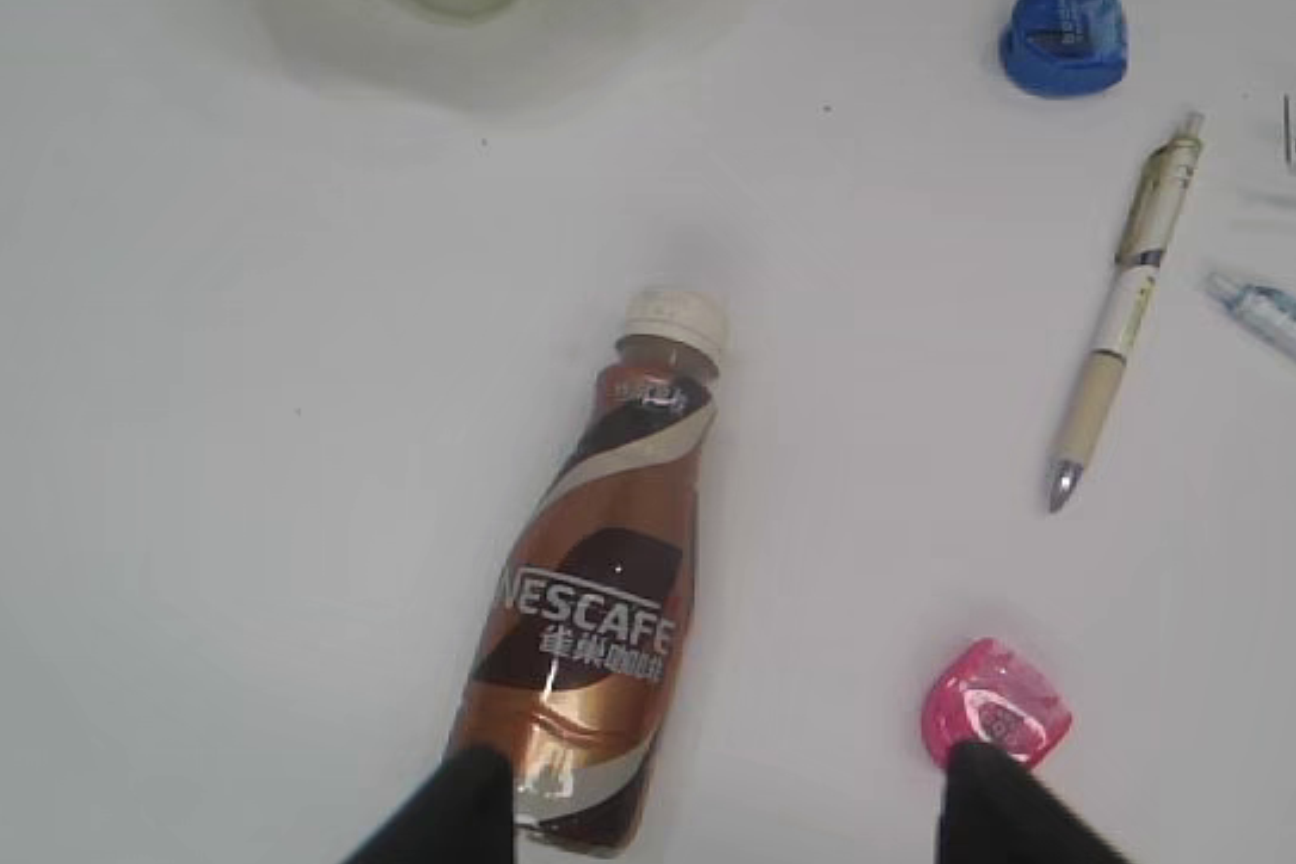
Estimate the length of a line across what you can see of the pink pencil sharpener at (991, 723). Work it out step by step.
Physical size ≈ 3.6 cm
Edges: (942, 674), (1033, 765)
Size in the image = √((1033 − 942)² + (765 − 674)²) = 129 px
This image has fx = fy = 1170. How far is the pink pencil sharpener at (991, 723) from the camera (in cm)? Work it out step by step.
Depth = focal length × physical size / size in the image = 1170 × 3.6 / 129 = 32.7 cm
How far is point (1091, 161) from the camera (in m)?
0.400
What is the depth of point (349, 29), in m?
0.408
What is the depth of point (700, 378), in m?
0.345
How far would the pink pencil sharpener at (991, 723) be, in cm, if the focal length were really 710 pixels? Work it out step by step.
Depth = focal length × physical size / size in the image = 710 × 3.6 / 129 = 19.8 cm
